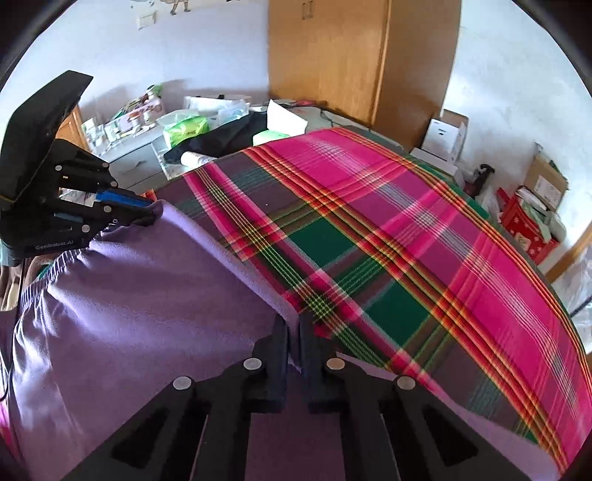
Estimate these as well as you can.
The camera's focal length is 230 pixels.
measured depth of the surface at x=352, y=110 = 70 centimetres.
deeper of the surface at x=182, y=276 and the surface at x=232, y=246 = The surface at x=232, y=246.
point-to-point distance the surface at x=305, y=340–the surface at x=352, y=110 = 88 centimetres.
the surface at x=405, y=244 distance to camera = 17 centimetres.
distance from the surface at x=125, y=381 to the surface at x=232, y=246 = 13 centimetres.
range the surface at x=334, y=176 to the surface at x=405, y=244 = 10 centimetres.
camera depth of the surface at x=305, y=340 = 10 centimetres.
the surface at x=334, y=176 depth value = 22 centimetres.
